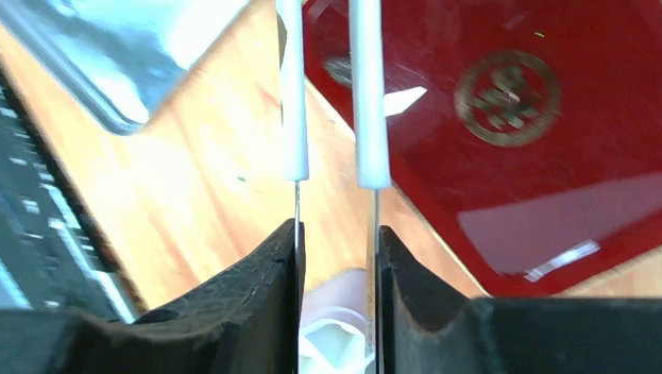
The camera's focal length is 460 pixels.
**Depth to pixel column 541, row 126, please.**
257 mm.

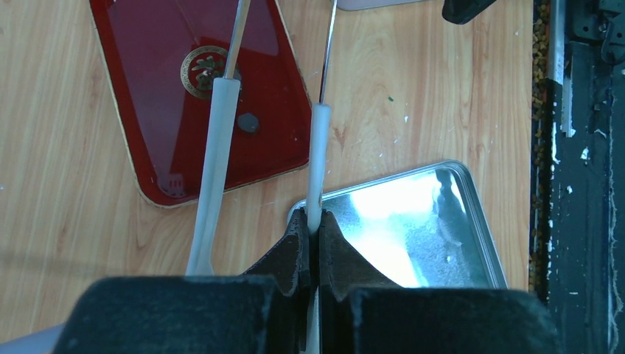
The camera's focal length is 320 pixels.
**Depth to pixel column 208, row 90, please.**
306 mm.

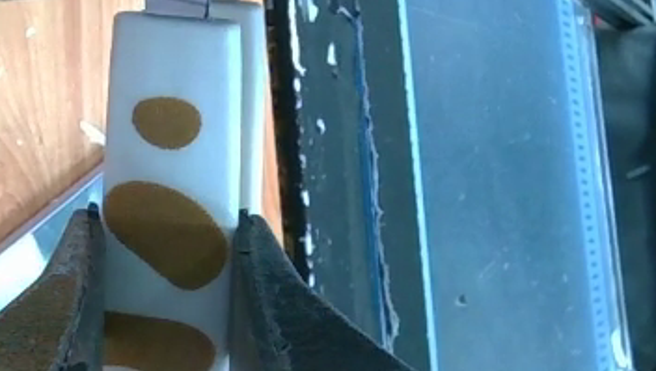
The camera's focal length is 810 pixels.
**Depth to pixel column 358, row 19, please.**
474 mm.

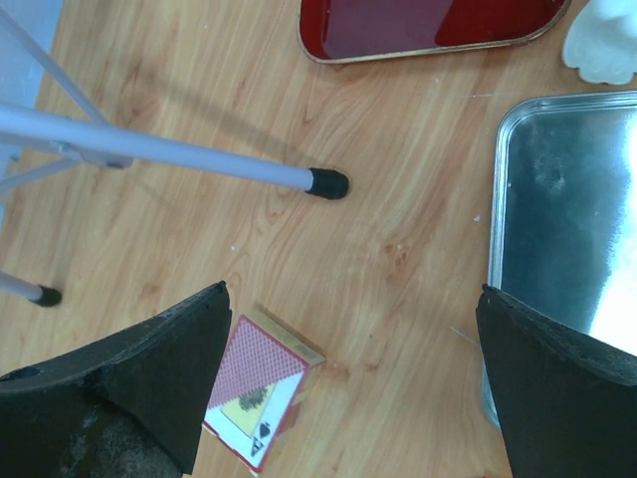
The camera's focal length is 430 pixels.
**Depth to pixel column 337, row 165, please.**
294 mm.

